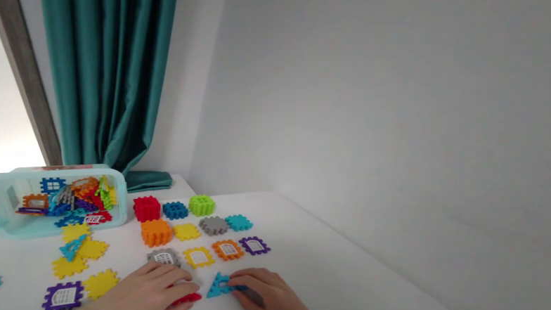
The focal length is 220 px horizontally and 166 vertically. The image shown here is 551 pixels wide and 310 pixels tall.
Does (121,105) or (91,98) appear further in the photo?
(121,105)

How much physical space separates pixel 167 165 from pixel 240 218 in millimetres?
823

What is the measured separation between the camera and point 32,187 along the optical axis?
31.1cm

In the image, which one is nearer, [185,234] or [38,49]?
[185,234]

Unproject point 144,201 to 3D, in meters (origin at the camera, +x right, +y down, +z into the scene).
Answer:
(-0.268, 0.130, 0.414)

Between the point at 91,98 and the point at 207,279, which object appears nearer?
the point at 207,279

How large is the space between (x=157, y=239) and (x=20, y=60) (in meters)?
0.898

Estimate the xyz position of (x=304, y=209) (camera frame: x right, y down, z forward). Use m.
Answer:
(0.074, 0.187, 0.641)

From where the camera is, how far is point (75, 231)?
297mm

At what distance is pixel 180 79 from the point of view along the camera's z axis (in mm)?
1024

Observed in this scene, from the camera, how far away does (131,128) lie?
811 mm

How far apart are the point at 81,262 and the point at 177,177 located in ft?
3.061

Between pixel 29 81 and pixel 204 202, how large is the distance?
84.9cm

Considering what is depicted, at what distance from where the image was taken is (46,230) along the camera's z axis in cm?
27.0

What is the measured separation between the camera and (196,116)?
3.524ft

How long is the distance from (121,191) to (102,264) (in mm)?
182

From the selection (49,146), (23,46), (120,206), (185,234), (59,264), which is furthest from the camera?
(49,146)

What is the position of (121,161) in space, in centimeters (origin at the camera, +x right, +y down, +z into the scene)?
(-67.5, 1.8, 87.2)

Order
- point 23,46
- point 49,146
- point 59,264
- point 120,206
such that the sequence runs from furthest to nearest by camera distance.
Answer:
point 49,146
point 23,46
point 120,206
point 59,264

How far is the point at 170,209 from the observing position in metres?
0.457

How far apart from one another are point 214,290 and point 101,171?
1.131ft

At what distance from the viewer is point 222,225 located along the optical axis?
1.526 ft

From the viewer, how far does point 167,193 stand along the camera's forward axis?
94.4 centimetres
